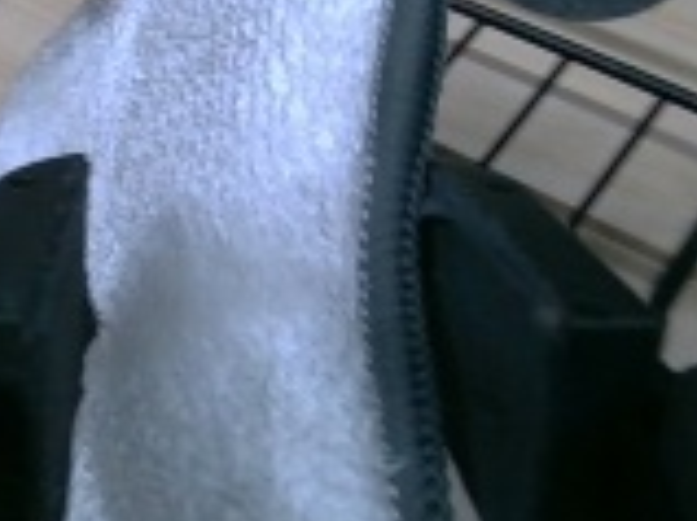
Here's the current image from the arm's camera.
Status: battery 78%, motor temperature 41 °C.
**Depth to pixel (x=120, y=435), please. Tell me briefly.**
I'd estimate 91 millimeters.

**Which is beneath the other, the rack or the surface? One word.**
Surface

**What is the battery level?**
78%

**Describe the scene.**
A pale, fuzzy fabric item with dark stitched edging fills the middle of the view, between two dark gripper jaws. Behind it on the right is a black wire rack, with a light wood-look surface beyond.

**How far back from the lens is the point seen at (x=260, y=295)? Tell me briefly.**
I'd estimate 89 millimeters.

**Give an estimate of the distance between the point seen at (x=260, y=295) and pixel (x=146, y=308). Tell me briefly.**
Roughly 12 millimeters.

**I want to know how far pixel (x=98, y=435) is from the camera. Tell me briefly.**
92 millimeters, roughly.

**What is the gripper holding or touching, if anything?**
It appears to be holding a whitish, fuzzy fabric item with a dark edge.

